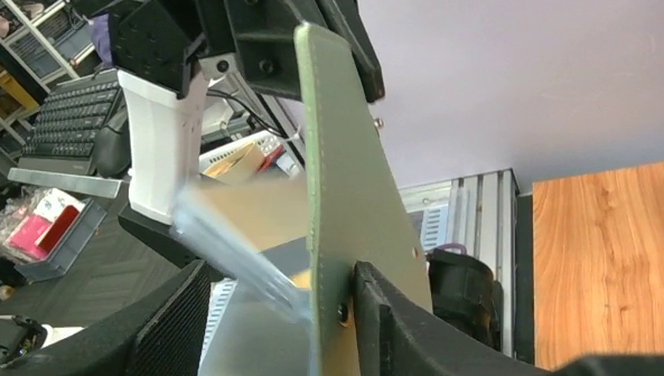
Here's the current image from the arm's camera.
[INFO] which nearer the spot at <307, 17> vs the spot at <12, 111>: spot at <307, 17>
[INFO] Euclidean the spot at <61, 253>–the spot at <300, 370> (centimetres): 317.8
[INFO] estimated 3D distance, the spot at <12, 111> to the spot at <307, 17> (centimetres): 500.1
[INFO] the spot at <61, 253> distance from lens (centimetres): 322.0
